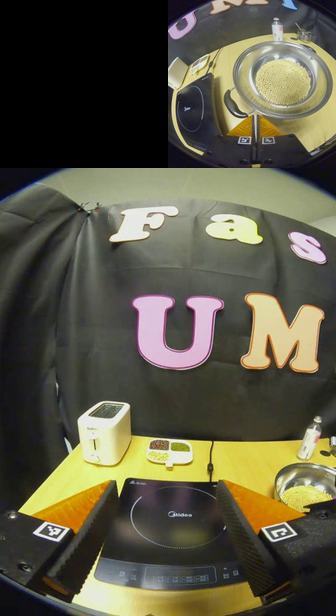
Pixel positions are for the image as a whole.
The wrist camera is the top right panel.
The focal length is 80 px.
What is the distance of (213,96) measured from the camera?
0.206 metres

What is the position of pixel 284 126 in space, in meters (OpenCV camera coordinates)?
(0.088, 0.130, 0.158)

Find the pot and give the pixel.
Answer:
(282,79)

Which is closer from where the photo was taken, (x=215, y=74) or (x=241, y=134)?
(x=241, y=134)

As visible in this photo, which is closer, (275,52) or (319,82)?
(319,82)

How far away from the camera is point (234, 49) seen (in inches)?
15.41

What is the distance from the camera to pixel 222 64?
33.8 cm

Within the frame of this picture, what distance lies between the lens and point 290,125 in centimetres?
15.4

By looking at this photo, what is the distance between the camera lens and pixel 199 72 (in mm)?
349

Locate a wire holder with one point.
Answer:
(303, 35)

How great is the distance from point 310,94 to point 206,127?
321 mm

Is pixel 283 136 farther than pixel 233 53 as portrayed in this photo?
No

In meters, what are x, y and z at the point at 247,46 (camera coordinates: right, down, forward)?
(-0.025, -0.239, 0.379)

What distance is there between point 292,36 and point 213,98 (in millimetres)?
653

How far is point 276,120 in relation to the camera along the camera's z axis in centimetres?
17.3

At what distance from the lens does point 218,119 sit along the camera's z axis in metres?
0.203

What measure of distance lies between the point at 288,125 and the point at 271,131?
11.6cm

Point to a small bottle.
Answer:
[277,29]

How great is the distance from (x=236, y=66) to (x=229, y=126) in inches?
7.87

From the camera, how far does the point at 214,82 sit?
28.8 centimetres

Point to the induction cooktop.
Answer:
[195, 109]
